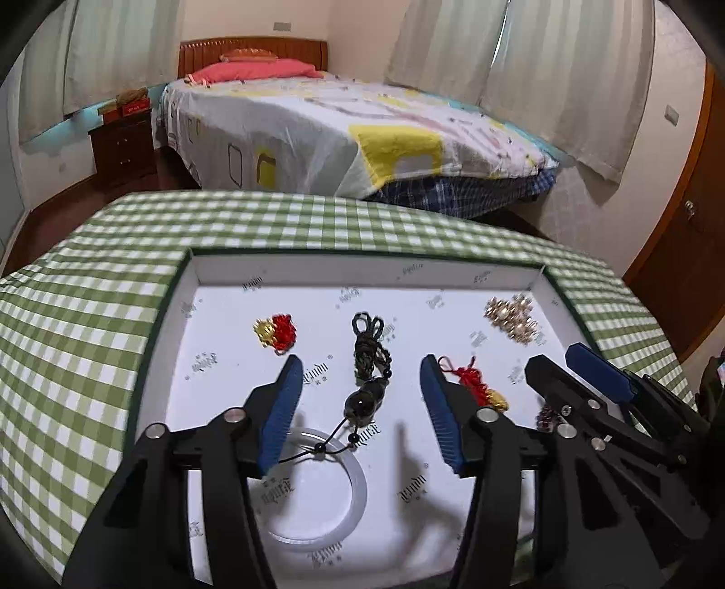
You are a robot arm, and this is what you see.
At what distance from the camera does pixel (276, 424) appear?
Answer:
8.1 centimeters.
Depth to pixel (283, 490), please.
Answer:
11.3 centimeters.
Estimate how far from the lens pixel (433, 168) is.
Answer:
47.6 centimeters.
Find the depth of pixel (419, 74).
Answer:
141.3 centimeters.
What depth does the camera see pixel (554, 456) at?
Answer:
5.5 centimeters.
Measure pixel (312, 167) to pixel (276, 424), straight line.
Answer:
40.5 centimeters.
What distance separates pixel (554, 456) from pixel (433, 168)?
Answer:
51.1 centimeters.
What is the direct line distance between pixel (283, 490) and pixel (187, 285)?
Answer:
15.1 centimeters.
